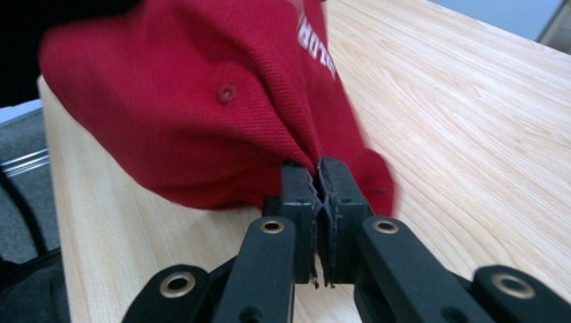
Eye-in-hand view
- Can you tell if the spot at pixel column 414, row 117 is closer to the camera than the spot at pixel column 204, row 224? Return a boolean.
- false
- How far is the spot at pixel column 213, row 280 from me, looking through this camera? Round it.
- 6 centimetres
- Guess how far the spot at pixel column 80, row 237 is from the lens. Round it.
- 20 centimetres
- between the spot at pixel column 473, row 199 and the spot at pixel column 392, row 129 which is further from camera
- the spot at pixel column 392, row 129
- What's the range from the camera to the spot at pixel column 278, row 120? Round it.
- 9 centimetres
